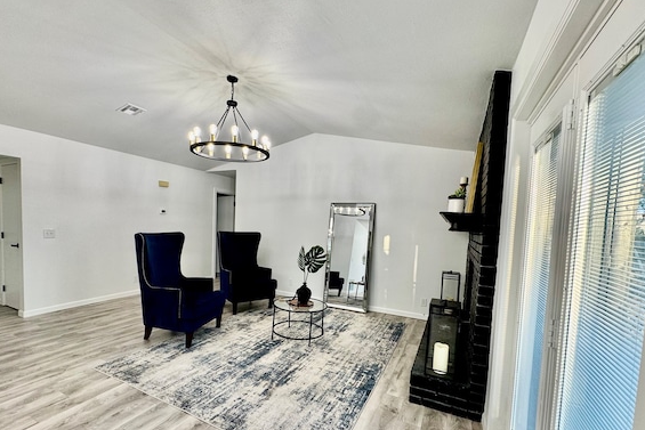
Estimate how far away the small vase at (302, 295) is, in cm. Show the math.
Edge pixels: (304, 282), (304, 306)
Physical span ≈ 28.3 cm
Apparent span = 306 − 282 = 24 px
Focal length ≈ 310 px
Distance from the camera = focal length × physical span / apparent span = 310 × 28.3 / 24 = 365.5 cm
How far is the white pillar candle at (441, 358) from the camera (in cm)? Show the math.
Edge pixels: (441, 342), (439, 374)
Physical span ≈ 25.5 cm
Apparent span = √((441 − 439)² + (374 − 342)²) = 32 px
Distance from the camera = focal length × physical span / apparent span = 310 × 25.5 / 32 = 247.0 cm
